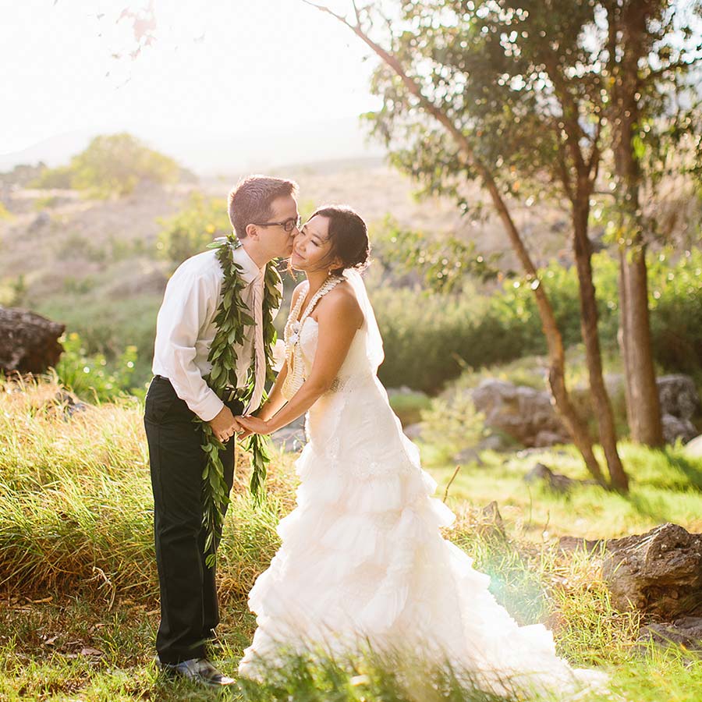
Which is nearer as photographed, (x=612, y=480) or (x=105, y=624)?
(x=105, y=624)

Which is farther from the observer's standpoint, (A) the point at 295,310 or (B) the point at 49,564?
(B) the point at 49,564

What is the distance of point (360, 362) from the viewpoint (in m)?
3.46

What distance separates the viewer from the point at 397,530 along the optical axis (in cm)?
335

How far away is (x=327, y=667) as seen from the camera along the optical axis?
8.54 ft

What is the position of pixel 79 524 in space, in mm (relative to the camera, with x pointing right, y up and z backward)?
(-1645, -1051, -4742)

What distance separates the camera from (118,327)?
1661cm

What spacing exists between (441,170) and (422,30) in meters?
1.47

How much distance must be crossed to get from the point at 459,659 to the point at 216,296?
5.92ft

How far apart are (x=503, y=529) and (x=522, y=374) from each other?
28.5 ft

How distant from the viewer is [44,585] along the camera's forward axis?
466 centimetres

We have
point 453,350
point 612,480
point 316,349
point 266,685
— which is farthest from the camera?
point 453,350

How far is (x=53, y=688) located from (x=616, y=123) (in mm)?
7167

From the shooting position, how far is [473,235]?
80.1 feet

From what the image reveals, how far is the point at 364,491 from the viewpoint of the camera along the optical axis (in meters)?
3.40

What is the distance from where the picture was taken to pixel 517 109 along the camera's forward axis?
761 centimetres

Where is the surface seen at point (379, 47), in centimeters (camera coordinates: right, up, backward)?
(25, 263, -679)

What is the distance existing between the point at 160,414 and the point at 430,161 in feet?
18.6

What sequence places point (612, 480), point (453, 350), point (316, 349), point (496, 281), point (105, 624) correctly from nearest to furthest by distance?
point (316, 349) → point (105, 624) → point (612, 480) → point (453, 350) → point (496, 281)

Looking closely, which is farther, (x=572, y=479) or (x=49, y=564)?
(x=572, y=479)

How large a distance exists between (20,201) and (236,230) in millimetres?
47509

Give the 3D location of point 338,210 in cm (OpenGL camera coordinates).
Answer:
(-5, 60, -332)

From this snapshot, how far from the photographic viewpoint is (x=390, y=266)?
63.8ft
